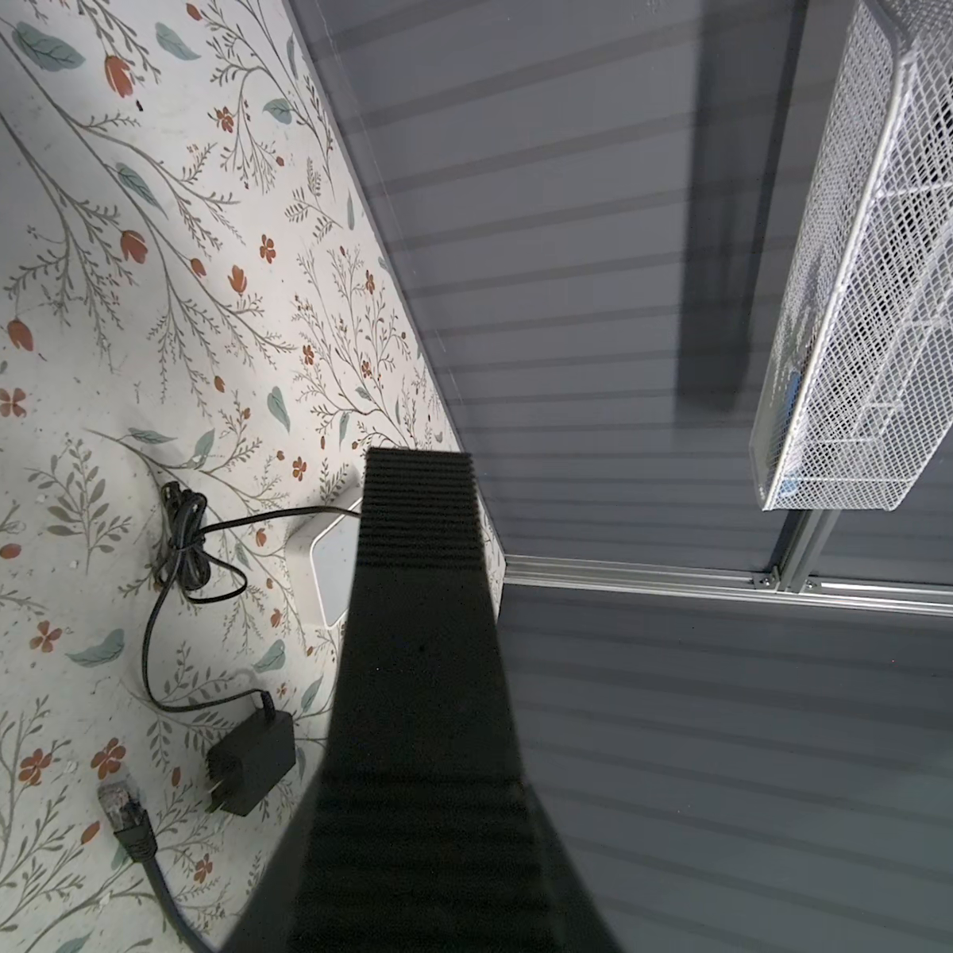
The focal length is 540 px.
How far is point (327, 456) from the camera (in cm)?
43.0
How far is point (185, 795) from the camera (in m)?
0.297
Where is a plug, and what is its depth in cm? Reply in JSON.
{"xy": [248, 762], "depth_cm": 30.4}
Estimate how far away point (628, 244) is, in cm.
50.2
